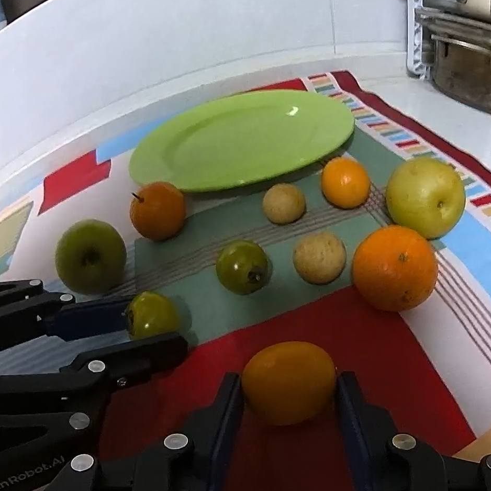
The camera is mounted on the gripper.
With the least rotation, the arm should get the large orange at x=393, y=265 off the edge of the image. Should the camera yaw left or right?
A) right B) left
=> B
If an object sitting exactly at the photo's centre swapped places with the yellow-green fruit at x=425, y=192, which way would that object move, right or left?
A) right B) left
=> A
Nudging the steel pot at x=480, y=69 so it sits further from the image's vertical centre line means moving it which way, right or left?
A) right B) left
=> A
